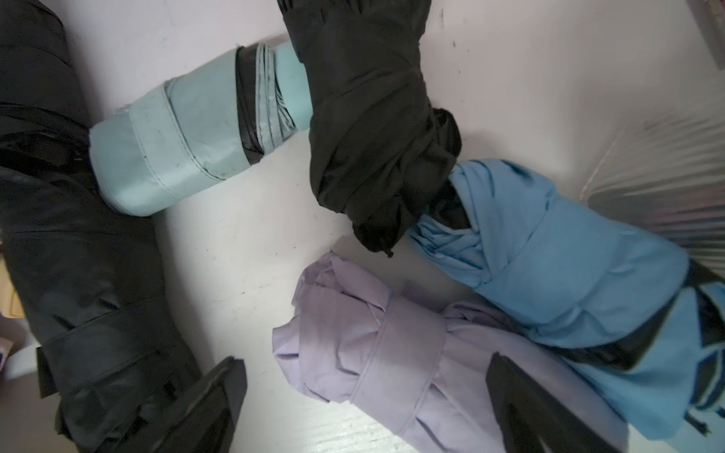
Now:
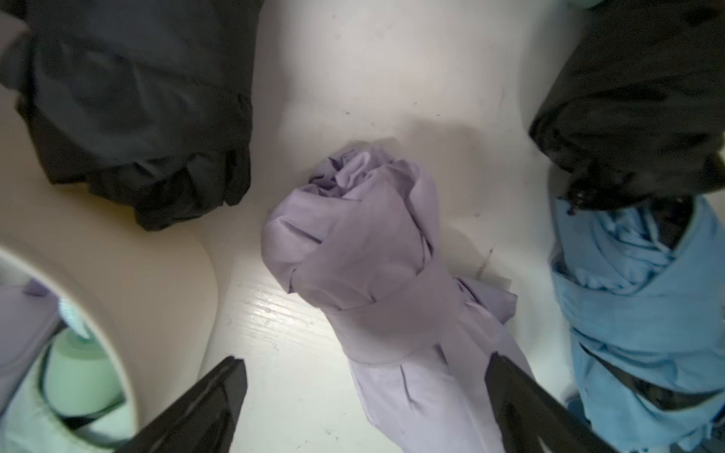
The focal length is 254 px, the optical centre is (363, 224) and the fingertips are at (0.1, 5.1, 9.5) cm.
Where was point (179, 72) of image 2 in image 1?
[112, 372]
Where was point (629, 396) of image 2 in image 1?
[596, 372]
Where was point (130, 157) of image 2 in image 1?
[102, 436]
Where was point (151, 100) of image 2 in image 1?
[104, 399]
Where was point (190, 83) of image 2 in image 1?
[122, 372]
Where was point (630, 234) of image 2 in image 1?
[436, 238]
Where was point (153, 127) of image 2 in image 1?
[109, 411]
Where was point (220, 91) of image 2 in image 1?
[141, 361]
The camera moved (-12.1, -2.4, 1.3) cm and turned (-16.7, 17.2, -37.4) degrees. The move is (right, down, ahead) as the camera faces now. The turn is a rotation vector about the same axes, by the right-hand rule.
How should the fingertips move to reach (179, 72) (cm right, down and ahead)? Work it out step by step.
In image 1: (112, 372)
Lens distortion: small
Without the rotation = (112, 372) rotated by (16.7, -17.2, 37.4) degrees = (-136, 48)
Shift in x = -136 − 179 = -315 px
Pixels from centre = -136 − 363 = -499 px
Depth = (focal length × move right − pixels from centre × move ahead) / shift = (254 × (-12.1) − (-499) × 1.3) / (-315) = (-3073.4 − (-648.7)) / (-315) = -2424.7 / (-315) = 7.7 cm
Right of the camera ≈ -5.6 cm
Down from the camera ≈ -4.3 cm
Offset = (right, down, depth) − fingertips = (-5.6, -4.3, 7.7) − (0.1, 5.1, 9.5) = (-5.7, -9.4, -1.8) cm
Between the fingers? no
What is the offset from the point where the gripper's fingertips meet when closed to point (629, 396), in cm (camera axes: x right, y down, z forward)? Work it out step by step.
In image 1: (596, 372)
Lens distortion: small
Without the rotation = (596, 372) rotated by (16.7, -17.2, 37.4) degrees = (390, 335)
Shift in x = 390 − 629 = -239 px
Pixels from centre = 390 − 363 = 27 px
Depth = (focal length × move right − pixels from centre × move ahead) / shift = (254 × (-12.1) − 27 × 1.3) / (-239) = (-3073.4 − 35.1) / (-239) = -3108.5 / (-239) = 13.0 cm
Right of the camera ≈ 13.7 cm
Down from the camera ≈ 8.3 cm
Offset = (right, down, depth) − fingertips = (13.7, 8.3, 13.0) − (0.1, 5.1, 9.5) = (13.6, 3.2, 3.5) cm
Between the fingers? no
